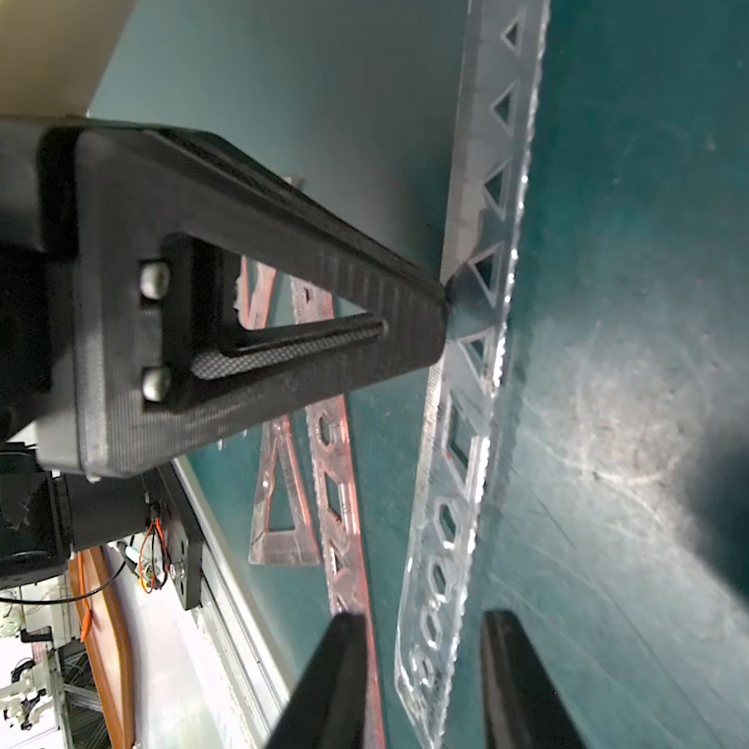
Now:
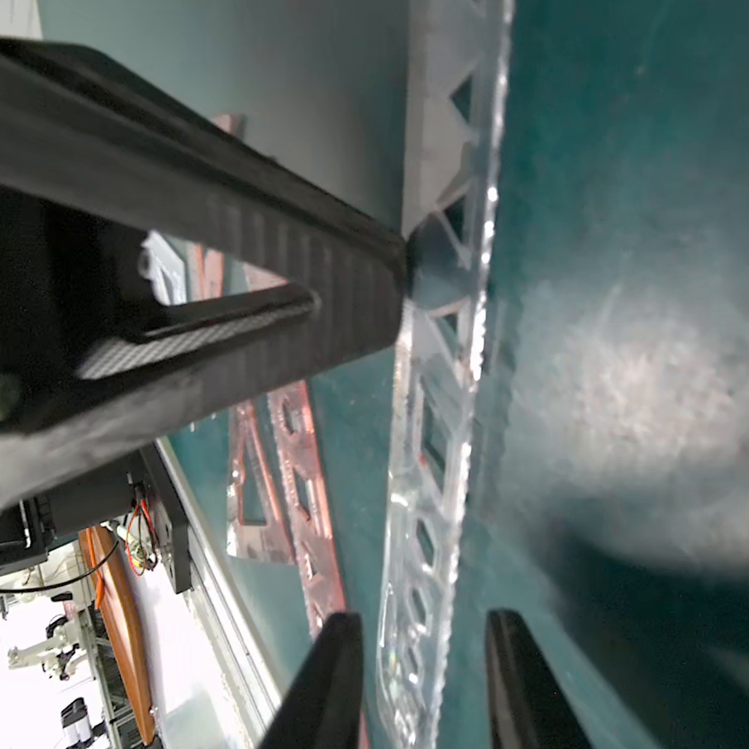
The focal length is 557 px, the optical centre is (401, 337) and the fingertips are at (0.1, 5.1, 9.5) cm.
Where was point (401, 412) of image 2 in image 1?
[432, 419]
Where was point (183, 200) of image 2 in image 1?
[304, 251]
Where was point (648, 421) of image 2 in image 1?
[619, 415]
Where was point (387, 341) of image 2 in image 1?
[433, 358]
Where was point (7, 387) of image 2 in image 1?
[165, 376]
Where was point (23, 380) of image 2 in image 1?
[172, 373]
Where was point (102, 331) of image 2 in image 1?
[208, 345]
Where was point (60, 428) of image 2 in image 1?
[198, 409]
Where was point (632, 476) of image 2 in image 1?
[608, 456]
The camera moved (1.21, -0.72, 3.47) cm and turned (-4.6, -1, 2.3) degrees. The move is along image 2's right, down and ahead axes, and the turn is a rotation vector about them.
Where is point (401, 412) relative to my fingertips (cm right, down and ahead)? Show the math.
In image 1: (432, 419)
Lens distortion: small
Without the rotation = (432, 419) rotated by (4.6, 1, -2.3) degrees = (444, 372)
Parallax in x = 444 - 401 = 43 px
Pixels from centre = 444 - 401 = 43 px
Depth = (focal length × move right - pixels from centre × move ahead) / parallax = (557 × 1.21 - 43 × 3.47) / 43 = (673.97 - 149.21) / 43 = 524.76 / 43 = 12.2 cm
Right of the camera = (x - centre x) × depth / focal length = (401 - 401) × 12.2 / 557 = 0.0 cm
Down from the camera = (y - centre y) × depth / focal length = (412 - 337) × 12.2 / 557 = 1.6 cm
From the fingertips = (right, down, depth) - fingertips = (0.0, 1.6, 12.2) - (0.1, 5.1, 9.5) = (-0.1, -3.5, 2.7) cm
Is that point where the fingertips would close? no
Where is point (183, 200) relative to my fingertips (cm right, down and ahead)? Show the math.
In image 1: (304, 251)
Lens distortion: small
Without the rotation = (304, 251) rotated by (4.6, 1, -2.3) degrees = (308, 209)
Parallax in x = 308 - 183 = 125 px
Pixels from centre = 308 - 401 = -93 px
Depth = (focal length × move right - pixels from centre × move ahead) / parallax = (557 × 1.21 - (-93) × 3.47) / 125 = (673.97 - (-322.71)) / 125 = 996.68 / 125 = 8.0 cm
Right of the camera ≈ -3.1 cm
Down from the camera ≈ -1.8 cm
From the fingertips = (right, down, depth) - fingertips = (-3.1, -1.8, 8.0) - (0.1, 5.1, 9.5) = (-3.2, -6.9, -1.5) cm
Is that point where the fingertips would close? no
